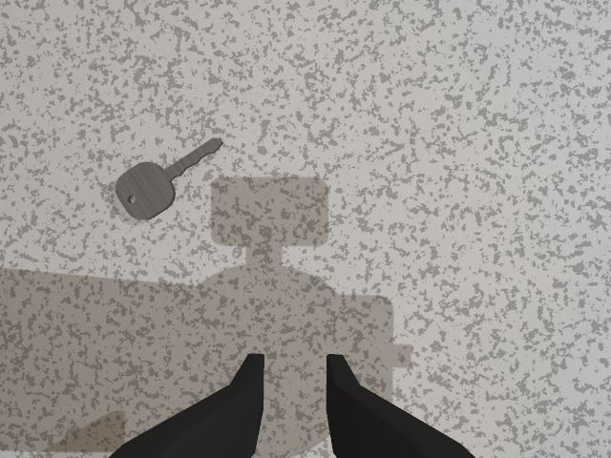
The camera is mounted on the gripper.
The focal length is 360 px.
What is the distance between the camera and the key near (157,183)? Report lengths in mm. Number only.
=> 178
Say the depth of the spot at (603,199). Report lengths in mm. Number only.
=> 177
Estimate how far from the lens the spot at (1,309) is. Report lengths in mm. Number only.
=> 184
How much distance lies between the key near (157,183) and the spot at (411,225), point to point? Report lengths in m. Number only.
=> 0.130
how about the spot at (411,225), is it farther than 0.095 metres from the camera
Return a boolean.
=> true
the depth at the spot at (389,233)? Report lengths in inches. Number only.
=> 7.1
